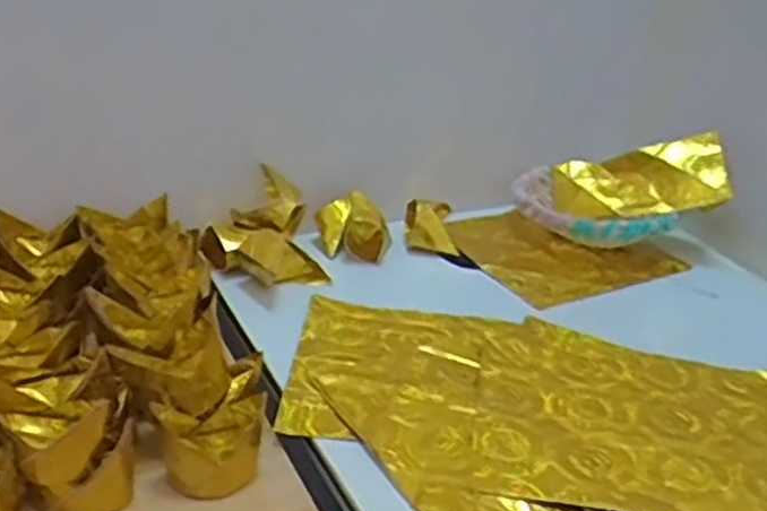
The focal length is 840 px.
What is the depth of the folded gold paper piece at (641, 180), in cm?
64.3
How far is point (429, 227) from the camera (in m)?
0.62
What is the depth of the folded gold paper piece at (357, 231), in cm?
62.5
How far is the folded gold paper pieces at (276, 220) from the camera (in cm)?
58.1
